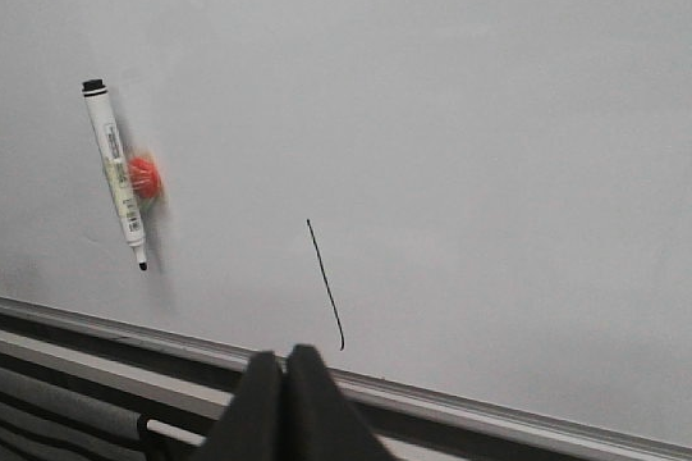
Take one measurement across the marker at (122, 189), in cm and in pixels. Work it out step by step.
Actual size ≈ 13.7 cm
Opposite edges: (92, 79), (144, 269)
Apparent size = √((144 - 92)² + (269 - 79)²) = 197 px
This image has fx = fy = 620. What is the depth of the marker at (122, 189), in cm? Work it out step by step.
Distance from the camera = focal length · actual size / apparent size = 620 · 13.7 / 197 = 43.1 cm
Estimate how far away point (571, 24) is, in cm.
26.1
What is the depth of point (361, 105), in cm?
32.6
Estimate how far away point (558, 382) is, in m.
0.33
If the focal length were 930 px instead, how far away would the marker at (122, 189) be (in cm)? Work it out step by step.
Distance from the camera = focal length · actual size / apparent size = 930 · 13.7 / 197 = 64.7 cm
